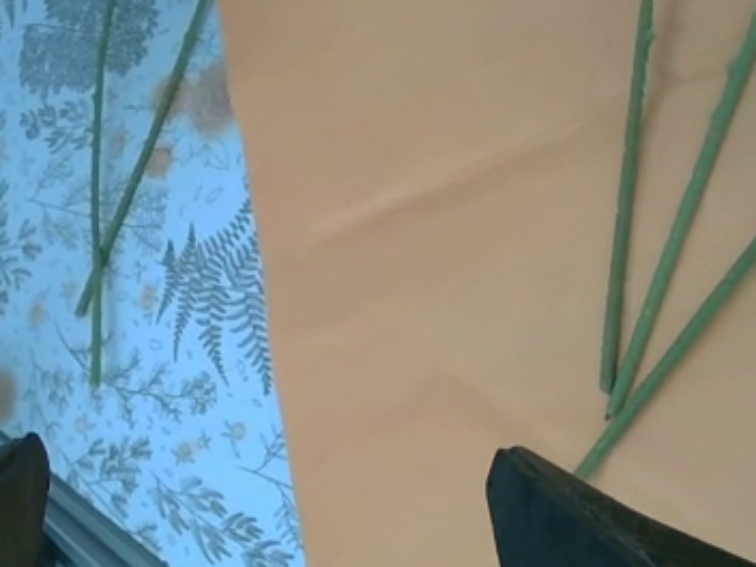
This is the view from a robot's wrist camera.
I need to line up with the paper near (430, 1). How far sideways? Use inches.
Should be 2.8 inches to the right.
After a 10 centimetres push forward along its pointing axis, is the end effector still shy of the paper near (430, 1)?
Yes.
